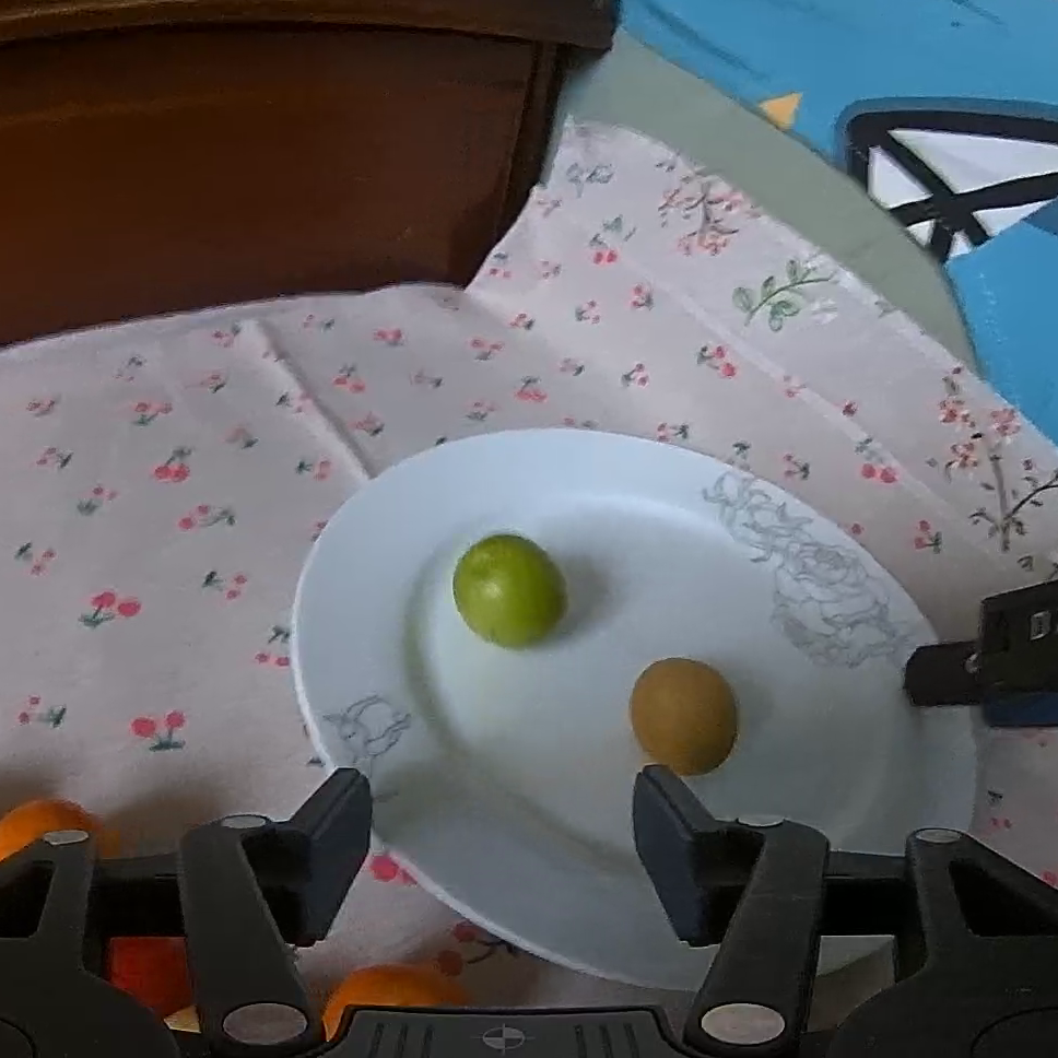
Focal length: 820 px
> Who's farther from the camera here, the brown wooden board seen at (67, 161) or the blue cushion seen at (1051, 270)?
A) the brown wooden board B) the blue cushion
A
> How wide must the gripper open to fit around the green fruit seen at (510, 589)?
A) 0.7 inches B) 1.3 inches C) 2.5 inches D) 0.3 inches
B
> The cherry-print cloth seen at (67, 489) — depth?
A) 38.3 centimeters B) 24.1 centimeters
B
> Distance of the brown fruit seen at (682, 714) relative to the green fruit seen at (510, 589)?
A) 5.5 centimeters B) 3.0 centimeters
A
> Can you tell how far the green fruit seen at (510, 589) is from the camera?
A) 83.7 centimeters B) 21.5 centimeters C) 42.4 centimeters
B
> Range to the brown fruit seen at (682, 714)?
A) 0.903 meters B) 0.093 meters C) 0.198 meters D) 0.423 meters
C
